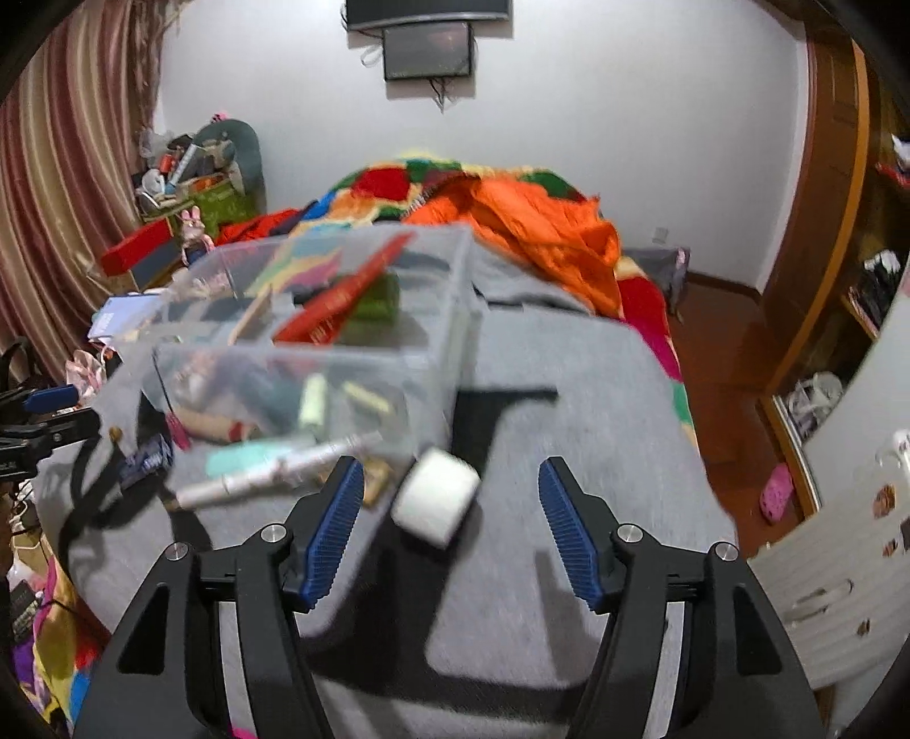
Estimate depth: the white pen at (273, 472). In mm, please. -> I'd estimate 160 millimetres.
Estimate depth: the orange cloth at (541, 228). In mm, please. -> I'd estimate 460 millimetres.
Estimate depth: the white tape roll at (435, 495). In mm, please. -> I'd estimate 136 millimetres.
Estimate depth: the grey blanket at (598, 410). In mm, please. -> I'd estimate 206 millimetres.
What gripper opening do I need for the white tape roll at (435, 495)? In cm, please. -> Maybe 2.8 centimetres.
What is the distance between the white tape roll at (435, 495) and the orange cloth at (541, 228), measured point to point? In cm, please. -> I'd say 43.9 centimetres.
